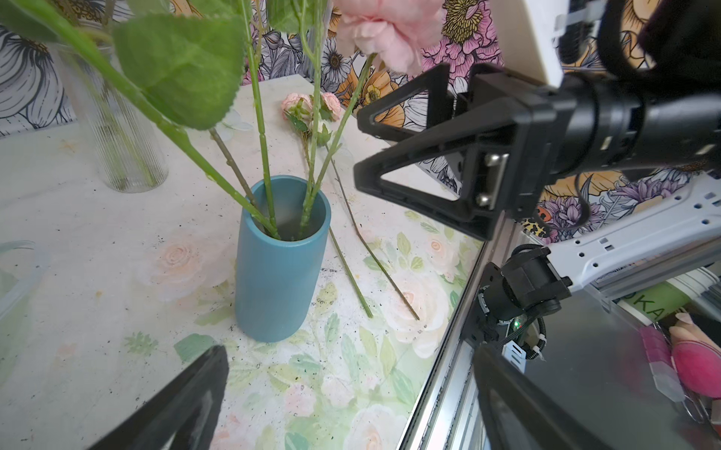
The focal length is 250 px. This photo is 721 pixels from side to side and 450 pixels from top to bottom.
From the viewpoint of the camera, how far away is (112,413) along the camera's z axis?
0.26m

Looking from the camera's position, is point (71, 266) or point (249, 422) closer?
point (249, 422)

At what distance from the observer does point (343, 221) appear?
503 millimetres

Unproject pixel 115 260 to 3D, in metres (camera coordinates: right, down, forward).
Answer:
(-0.318, 0.054, 0.340)

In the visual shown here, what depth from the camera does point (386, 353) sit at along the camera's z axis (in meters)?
0.38

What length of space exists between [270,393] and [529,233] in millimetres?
708

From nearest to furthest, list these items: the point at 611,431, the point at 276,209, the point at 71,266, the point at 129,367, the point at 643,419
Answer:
1. the point at 276,209
2. the point at 129,367
3. the point at 71,266
4. the point at 611,431
5. the point at 643,419

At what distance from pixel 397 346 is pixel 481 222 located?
31.0cm

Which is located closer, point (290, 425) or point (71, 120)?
point (290, 425)

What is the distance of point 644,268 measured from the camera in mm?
564

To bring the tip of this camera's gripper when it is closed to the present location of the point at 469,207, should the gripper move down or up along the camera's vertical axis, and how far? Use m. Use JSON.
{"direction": "up", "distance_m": 0.056}

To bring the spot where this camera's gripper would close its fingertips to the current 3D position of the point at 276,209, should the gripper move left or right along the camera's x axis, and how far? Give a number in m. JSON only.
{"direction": "left", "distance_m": 0.072}

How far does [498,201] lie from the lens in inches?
5.10

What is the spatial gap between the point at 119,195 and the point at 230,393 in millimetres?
331

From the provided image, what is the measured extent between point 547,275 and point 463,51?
1.633 feet

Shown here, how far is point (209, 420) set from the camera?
8.4cm

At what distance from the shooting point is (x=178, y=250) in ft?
1.23

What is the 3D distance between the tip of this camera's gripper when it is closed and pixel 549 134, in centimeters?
12.9

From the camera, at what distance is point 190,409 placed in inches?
2.94

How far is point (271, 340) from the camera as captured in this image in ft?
1.07

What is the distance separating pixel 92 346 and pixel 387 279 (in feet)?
1.29

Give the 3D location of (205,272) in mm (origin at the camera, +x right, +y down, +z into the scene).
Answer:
(-214, 74, 367)

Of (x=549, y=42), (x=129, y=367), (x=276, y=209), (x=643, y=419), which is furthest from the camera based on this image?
(x=643, y=419)

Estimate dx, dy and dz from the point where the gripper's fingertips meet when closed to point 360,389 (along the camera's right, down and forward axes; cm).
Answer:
(1.0, 16.6, 24.6)

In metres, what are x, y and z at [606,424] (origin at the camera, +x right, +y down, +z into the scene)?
(0.424, 0.323, 0.422)

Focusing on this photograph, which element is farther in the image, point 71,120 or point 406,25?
point 71,120

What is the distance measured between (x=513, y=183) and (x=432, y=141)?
46mm
